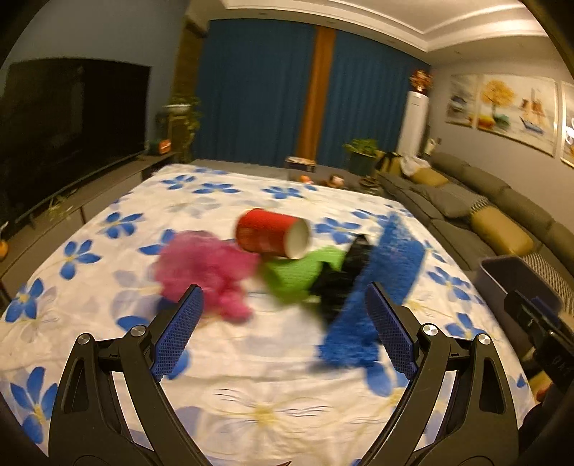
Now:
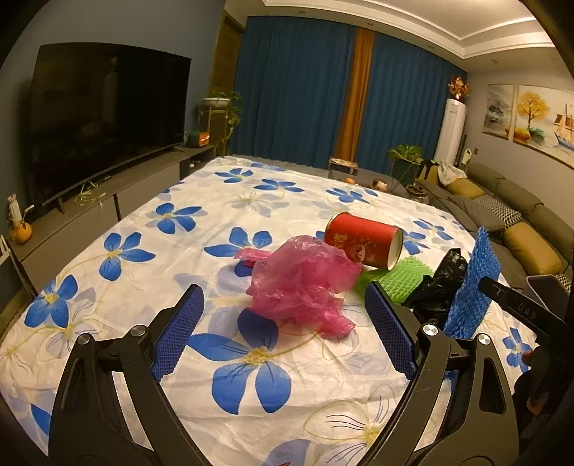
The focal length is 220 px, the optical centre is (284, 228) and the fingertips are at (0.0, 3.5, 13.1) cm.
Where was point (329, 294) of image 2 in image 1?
[222, 281]
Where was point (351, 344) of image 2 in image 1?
[249, 327]
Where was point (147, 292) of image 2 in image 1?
[92, 286]
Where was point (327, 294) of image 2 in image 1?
[219, 281]
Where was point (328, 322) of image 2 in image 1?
[224, 306]
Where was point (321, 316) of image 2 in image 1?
[215, 300]
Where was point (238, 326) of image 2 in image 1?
[155, 310]
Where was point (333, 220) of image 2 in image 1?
[243, 216]
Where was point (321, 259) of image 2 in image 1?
[211, 250]
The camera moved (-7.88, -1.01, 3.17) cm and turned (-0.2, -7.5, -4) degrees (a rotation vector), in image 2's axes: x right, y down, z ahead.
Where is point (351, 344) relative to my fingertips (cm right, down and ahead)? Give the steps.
Same point in image 1: (249, 327)
Lens distortion: too large to triangulate
Depth by eye ≈ 18.0 cm
Right of the camera ≈ 6.4 cm
Down from the camera ≈ 11.0 cm
From the fingertips = (right, down, depth) - fingertips = (6.4, 11.0, 18.0) - (0.0, 3.5, 13.1) = (6.4, 7.5, 4.9) cm
If I closed now, would that point be between the fingertips? no
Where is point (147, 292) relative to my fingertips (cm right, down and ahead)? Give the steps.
Same point in image 1: (92, 286)
Lens distortion: too large to triangulate
Depth by eye ≈ 19.3 cm
Right of the camera ≈ -14.7 cm
Down from the camera ≈ 6.8 cm
From the fingertips = (right, down, depth) - fingertips = (-14.7, 6.8, 19.3) - (0.0, 3.5, 13.1) = (-14.7, 3.3, 6.2) cm
If I closed now, would that point be between the fingertips? no
